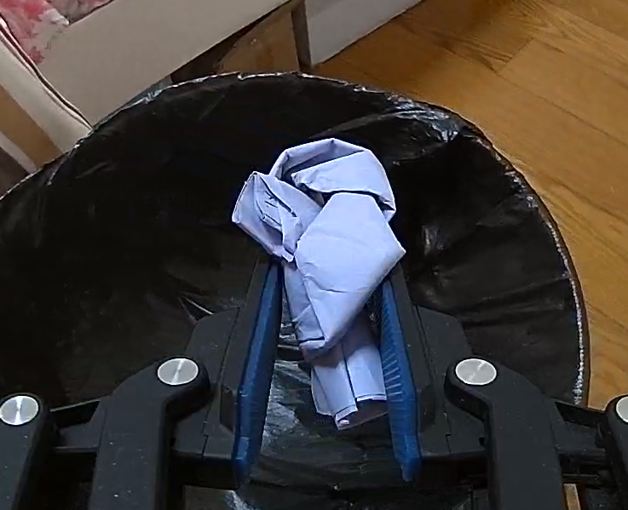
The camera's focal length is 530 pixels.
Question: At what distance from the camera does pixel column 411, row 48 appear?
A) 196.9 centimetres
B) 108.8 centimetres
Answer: B

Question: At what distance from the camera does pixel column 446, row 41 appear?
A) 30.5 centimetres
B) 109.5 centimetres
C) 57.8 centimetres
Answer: B

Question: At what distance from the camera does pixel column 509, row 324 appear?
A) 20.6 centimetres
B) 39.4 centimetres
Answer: A

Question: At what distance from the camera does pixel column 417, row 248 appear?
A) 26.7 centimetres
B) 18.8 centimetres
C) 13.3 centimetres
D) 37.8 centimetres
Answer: A

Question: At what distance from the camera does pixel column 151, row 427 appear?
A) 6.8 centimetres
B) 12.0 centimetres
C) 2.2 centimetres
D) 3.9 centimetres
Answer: A

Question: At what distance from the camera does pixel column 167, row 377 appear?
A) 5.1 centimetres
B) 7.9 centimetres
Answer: B

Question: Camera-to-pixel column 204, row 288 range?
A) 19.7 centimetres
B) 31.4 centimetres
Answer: B

